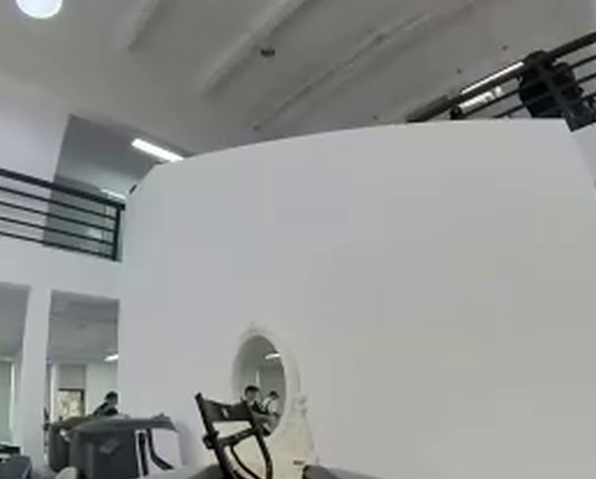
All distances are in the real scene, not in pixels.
The vector from pixel <139, 281> to pixel <139, 262> has a length of twenty-two centimetres.
The vector from pixel <51, 234> to pixel <225, 133> has a length of three hundred thirty-eight centimetres.
The vector from pixel <77, 450> to pixel <282, 5> has a length of five hundred thirty-one centimetres.
The scene depth at pixel <51, 234> is three hundred thirty-seven centimetres.
The range from the camera to pixel <225, 133> is five hundred eighty-nine centimetres.
Seen from the camera, pixel <285, 271> lies at a depth of one hundred ninety-one centimetres.
Pixel <139, 262> sits three hundred thirty-two centimetres from the camera.
